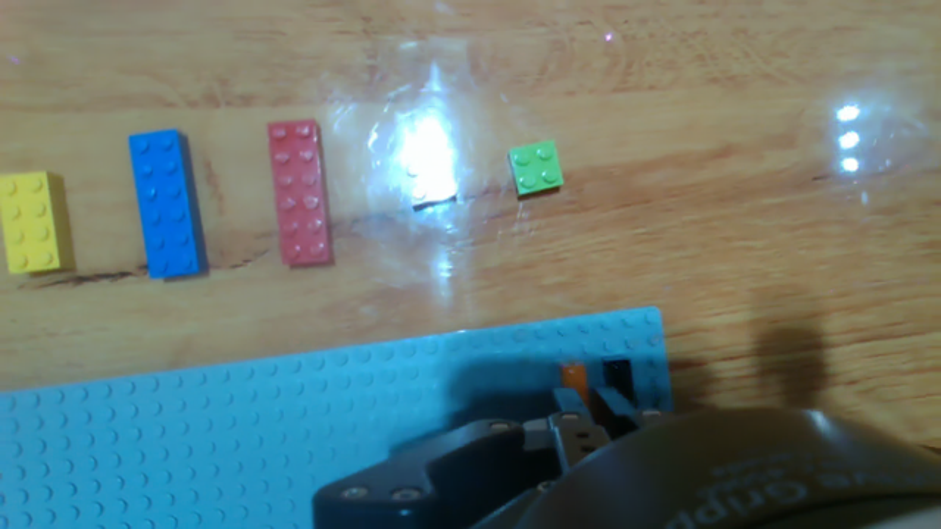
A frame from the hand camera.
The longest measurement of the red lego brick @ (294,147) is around 4.8 centimetres.
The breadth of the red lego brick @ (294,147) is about 1.6 centimetres.
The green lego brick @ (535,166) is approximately 1.6 centimetres in width.
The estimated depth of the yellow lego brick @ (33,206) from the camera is 21.8 centimetres.
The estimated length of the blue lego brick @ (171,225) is 4.9 centimetres.
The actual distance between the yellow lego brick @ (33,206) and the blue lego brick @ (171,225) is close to 4.4 centimetres.
